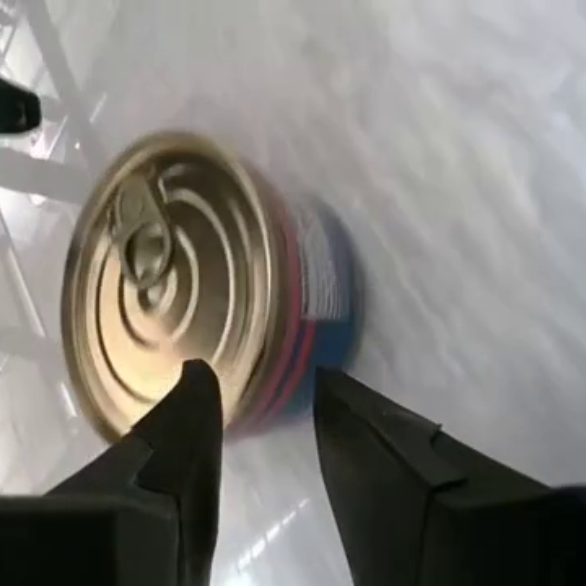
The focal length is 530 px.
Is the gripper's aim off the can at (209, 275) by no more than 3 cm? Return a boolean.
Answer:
True
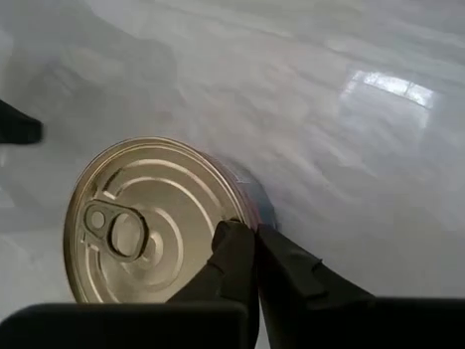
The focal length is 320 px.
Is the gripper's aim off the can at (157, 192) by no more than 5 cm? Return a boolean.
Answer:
True
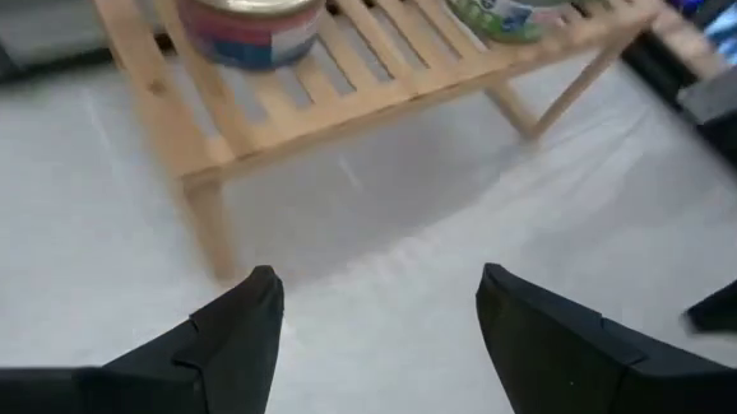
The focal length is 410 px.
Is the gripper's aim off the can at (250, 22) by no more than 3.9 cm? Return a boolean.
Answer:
False
